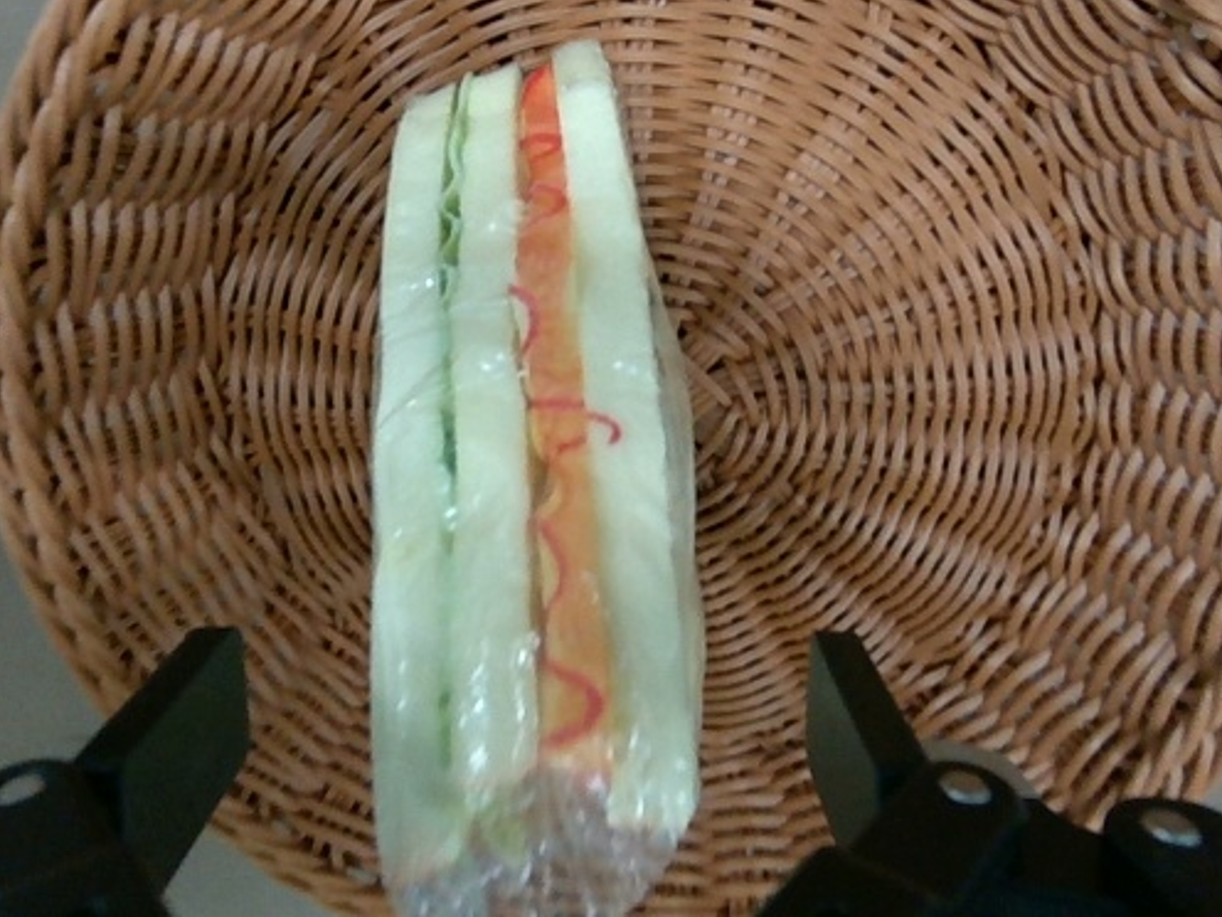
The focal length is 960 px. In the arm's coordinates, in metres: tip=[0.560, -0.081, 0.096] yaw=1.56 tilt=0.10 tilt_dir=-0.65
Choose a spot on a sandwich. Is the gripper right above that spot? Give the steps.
Sandwich: pixel (530, 526)
Spot straight below the gripper: (534, 644)
Error right in the picture ≈ 0.001 m
Error up in the picture ≈ 0.024 m
Picture right, in the arm's axes = (cos(yaw), sin(yaw)) = (cos(1.56), sin(1.56)) = (0.011, 1.000)
Picture up, in the arm's axes = (-sin(yaw), cos(yaw)) = (-1.000, 0.011)
Move = error right × picture right + error up × picture up = 0.001 × (0.011, 1.000) + 0.024 × (-1.000, 0.011) = (-0.024, 0.001) m
Goal = tip + move = (0.560, -0.081) + (-0.024, 0.001) = (0.536, -0.080) m
Length of the move = √((-0.024)² + 0.001²) = 0.024 m
Lined up (within 0.02 m)? 0.024 ≥ 0.02, so no
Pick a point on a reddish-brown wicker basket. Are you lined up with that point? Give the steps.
Reddish-brown wicker basket: pixel (996, 225)
Spot straight below the gripper: (534, 644)
Error right in the picture ≈ 0.100 m
Error up in the picture ≈ 0.060 m
Picture right, in the arm's axes = (cos(yaw), sin(yaw)) = (cos(1.56), sin(1.56)) = (0.011, 1.000)
Picture up, in the arm's axes = (-sin(yaw), cos(yaw)) = (-1.000, 0.011)
Move = error right × picture right + error up × picture up = 0.100 × (0.011, 1.000) + 0.060 × (-1.000, 0.011) = (-0.059, 0.101) m
Goal = tip + move = (0.560, -0.081) + (-0.059, 0.101) = (0.501, 0.020) m
Length of the move = √((-0.059)² + 0.101²) = 0.117 m
Lined up (within 0.02 m)? 0.117 ≥ 0.02, so no
